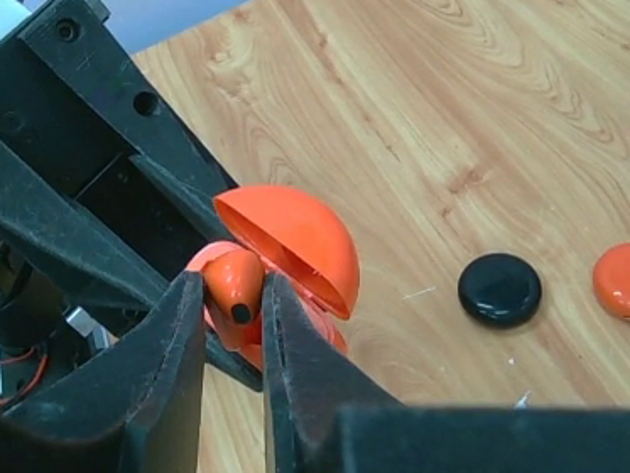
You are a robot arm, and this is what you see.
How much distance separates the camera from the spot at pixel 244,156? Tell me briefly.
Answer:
Roughly 54.4 cm.
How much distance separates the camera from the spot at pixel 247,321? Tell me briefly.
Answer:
Roughly 14.5 cm.
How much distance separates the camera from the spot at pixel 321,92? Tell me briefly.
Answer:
Roughly 56.8 cm.
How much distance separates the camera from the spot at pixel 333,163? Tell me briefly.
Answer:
Roughly 51.9 cm.
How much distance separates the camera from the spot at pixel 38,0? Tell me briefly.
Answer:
Roughly 61.8 cm.
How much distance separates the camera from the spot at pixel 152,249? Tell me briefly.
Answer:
Roughly 23.4 cm.
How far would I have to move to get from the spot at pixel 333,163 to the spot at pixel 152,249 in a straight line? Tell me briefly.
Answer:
That's roughly 30.1 cm.
